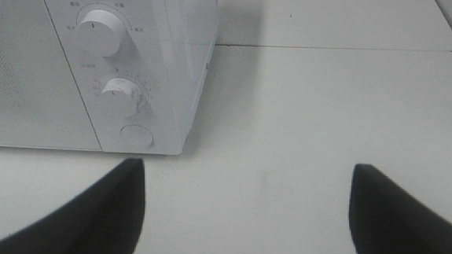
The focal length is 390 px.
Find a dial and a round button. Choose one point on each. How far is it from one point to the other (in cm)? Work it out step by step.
Dial: pixel (123, 96), depth ≈ 37.3 cm
Round button: pixel (135, 135), depth ≈ 43.2 cm
Offset in the image plane ≈ 4.5 cm
Depth offset = 43.2 - 37.3 = 5.9 cm
Total distance = √(offset in the image plane² + depth offset²) = √(4.5² + 5.9²) = 7.4 cm
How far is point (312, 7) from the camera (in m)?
0.715
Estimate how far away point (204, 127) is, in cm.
50.0
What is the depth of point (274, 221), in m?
0.397
